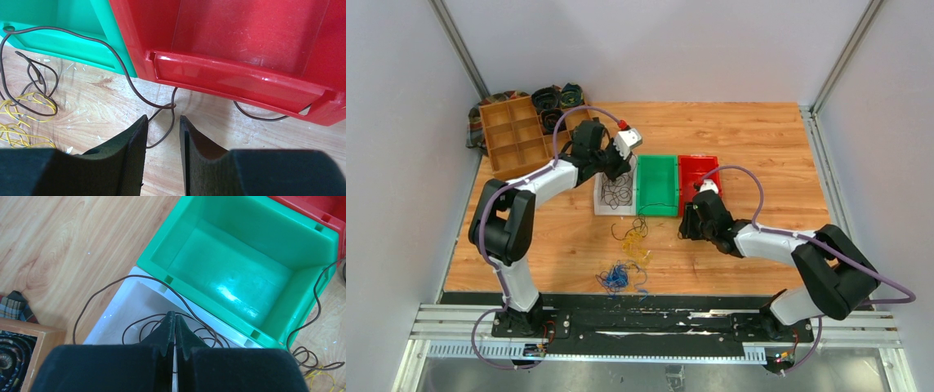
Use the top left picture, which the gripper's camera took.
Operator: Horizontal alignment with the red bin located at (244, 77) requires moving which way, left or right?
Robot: right
